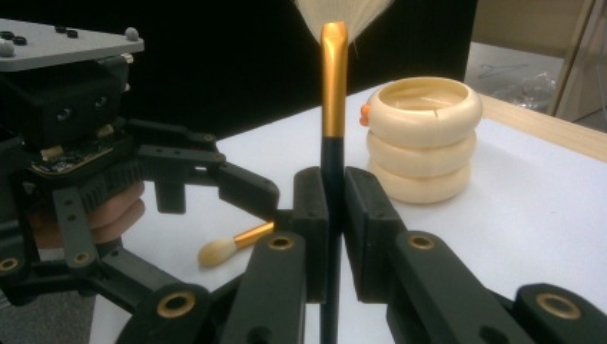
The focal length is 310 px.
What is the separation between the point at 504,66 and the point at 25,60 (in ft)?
8.21

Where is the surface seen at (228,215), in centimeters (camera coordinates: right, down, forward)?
(-8.2, 4.8, 34.0)

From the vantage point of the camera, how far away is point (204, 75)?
657mm

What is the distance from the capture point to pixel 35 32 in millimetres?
155

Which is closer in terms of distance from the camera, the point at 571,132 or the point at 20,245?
the point at 20,245

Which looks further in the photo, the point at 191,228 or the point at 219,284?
the point at 191,228

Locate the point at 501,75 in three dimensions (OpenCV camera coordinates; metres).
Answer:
(1.269, -0.618, 1.972)

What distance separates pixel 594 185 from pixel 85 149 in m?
0.41

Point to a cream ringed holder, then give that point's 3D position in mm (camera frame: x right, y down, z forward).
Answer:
(421, 135), at (98, -30, 258)

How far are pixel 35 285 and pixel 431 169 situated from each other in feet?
0.89

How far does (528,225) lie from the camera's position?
265mm

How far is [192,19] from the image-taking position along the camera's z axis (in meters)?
0.60

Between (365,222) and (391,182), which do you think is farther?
(391,182)

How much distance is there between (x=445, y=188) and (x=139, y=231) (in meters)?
0.32

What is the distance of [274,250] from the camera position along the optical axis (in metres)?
0.06

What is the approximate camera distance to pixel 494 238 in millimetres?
260

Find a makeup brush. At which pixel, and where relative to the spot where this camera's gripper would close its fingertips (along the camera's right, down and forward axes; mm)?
(332, 92), offset (-1, -29, -25)

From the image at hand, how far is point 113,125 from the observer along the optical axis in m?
0.18

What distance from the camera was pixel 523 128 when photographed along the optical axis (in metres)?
0.42
